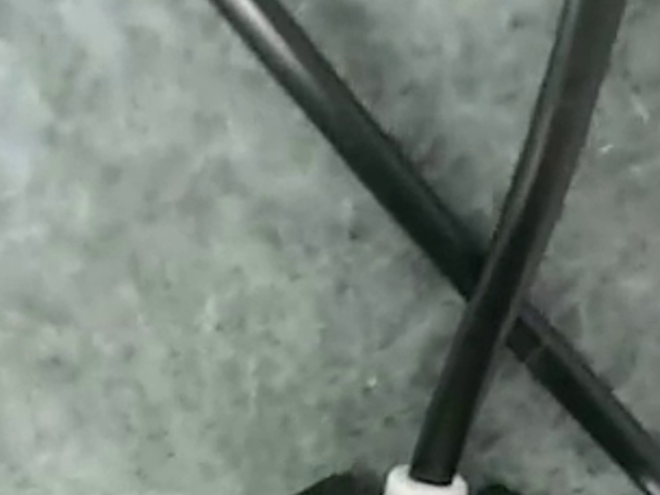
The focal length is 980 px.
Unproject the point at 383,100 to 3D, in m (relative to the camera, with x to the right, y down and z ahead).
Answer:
(0.006, -0.015, 0.104)

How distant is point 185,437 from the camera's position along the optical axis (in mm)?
118

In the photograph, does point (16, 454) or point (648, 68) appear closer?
point (648, 68)

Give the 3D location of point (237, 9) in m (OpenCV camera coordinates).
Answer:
(-0.008, -0.022, 0.097)

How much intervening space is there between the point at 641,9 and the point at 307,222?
0.041 metres

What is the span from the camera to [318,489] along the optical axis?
11.5 cm

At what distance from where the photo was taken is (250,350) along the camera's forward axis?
114 millimetres

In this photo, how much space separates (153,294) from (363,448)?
0.030 metres

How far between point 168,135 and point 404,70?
0.085 feet

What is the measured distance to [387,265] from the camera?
10.9cm

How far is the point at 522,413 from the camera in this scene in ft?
0.370

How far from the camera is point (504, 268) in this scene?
0.101m

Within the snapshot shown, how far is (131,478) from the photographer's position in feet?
0.394

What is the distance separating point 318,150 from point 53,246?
0.031m

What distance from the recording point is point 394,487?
112mm

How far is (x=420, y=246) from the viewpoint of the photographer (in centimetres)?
10.5

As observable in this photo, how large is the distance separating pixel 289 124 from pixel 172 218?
0.017 metres

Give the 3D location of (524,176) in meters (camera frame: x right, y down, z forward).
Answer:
(0.020, -0.007, 0.099)

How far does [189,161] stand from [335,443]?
0.120 feet
